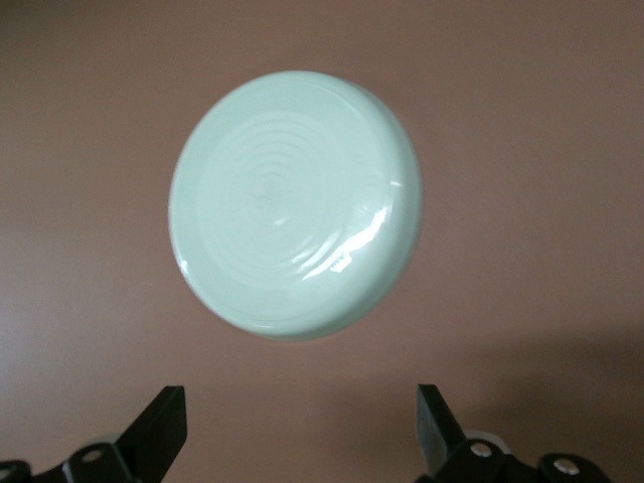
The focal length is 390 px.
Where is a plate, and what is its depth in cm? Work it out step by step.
Location: (296, 191)
Edge pixels: (295, 71), (295, 339)
Apparent size = 339 - 71 = 268 px
Actual size ≈ 16.0 cm
Distance = focal length × actual size / apparent size = 390 × 16.0 / 268 = 23.3 cm
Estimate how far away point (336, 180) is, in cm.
21.7
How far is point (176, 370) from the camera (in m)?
0.284
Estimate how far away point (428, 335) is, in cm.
21.9
